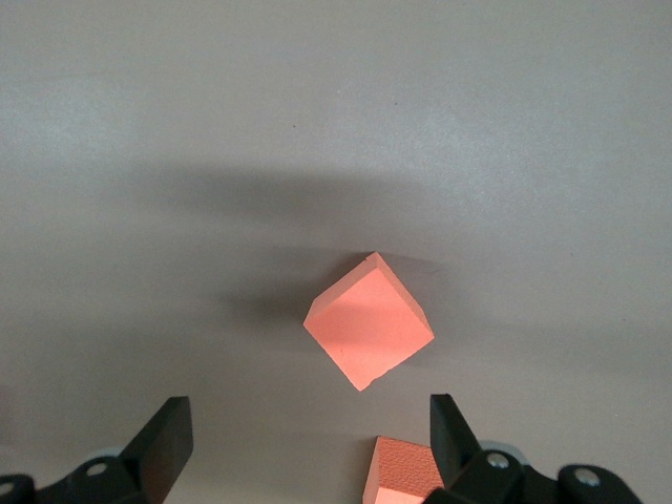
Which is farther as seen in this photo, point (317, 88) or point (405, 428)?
point (405, 428)

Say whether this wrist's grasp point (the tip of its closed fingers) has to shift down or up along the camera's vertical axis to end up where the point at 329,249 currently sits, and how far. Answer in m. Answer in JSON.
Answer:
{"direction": "up", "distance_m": 0.063}

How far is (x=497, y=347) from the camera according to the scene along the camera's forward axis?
1.025 feet

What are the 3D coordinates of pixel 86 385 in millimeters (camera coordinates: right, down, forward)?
(-219, 115, 350)

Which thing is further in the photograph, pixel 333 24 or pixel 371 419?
pixel 371 419

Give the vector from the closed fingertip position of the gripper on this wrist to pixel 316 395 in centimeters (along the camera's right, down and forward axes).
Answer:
(-0.7, 5.7, 17.0)

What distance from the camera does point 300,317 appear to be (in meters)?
0.322

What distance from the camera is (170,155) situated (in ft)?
1.005

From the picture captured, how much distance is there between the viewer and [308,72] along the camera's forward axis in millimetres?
287

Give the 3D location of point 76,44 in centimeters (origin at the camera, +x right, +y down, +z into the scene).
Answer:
(-19.3, -15.4, 29.7)

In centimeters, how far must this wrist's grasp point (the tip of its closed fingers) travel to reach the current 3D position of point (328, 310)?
9.7

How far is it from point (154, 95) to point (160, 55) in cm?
2.8

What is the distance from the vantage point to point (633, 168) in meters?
0.280

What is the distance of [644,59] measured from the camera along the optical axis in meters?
0.267

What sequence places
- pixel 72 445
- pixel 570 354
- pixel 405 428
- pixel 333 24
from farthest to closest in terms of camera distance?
pixel 72 445 → pixel 405 428 → pixel 570 354 → pixel 333 24

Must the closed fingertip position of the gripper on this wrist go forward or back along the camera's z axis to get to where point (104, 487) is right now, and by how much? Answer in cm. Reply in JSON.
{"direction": "back", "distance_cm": 6.8}

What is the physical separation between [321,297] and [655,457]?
293 millimetres

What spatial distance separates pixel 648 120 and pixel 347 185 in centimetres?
21.0

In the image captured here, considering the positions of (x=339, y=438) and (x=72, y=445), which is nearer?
(x=339, y=438)

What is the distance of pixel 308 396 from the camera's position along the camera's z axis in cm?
33.4

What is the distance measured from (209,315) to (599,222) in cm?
30.3

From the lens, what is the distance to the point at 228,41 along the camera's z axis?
0.943ft

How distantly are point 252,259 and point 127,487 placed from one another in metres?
0.228

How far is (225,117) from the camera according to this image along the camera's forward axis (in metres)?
0.298

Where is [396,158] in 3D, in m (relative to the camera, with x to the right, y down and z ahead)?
(0.042, -0.069, 0.293)

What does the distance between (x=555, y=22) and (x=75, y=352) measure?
0.447m

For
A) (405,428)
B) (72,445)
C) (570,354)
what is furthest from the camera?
(72,445)
